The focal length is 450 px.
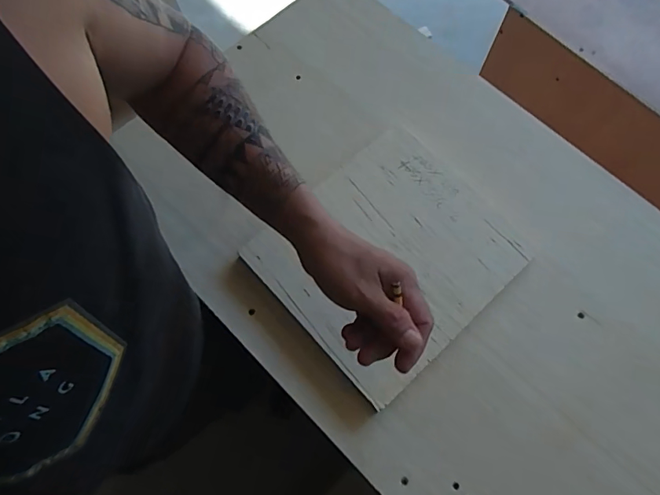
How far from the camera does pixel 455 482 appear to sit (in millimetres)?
482

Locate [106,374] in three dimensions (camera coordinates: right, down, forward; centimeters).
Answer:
(-16.5, 9.3, 33.0)

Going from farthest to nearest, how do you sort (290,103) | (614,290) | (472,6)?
(472,6), (290,103), (614,290)

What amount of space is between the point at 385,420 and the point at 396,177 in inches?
11.65

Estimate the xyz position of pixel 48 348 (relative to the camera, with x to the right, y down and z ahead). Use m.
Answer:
(-0.167, 0.060, 0.265)

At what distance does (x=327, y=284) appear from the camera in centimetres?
40.0

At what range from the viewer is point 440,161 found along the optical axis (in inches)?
23.21

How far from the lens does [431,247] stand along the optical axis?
55.1cm

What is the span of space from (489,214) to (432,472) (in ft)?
1.017

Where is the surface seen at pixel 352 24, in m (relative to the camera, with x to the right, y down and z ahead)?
(0.035, -0.344, 0.691)

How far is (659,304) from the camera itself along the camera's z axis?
540 millimetres

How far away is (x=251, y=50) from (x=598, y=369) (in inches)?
24.44

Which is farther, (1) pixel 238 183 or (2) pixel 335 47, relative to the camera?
(2) pixel 335 47

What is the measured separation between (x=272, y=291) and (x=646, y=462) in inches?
17.73

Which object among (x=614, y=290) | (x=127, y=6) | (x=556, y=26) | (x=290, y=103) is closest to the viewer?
(x=127, y=6)

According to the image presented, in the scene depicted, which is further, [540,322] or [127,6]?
[540,322]

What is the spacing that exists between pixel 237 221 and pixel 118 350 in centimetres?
24.9

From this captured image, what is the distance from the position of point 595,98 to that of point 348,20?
53.8 cm

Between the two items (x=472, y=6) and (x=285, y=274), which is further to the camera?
(x=472, y=6)

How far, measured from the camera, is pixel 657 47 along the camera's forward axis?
874mm

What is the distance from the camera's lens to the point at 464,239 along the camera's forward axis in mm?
554

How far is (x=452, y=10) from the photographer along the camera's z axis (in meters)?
1.901

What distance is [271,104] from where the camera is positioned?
627 mm
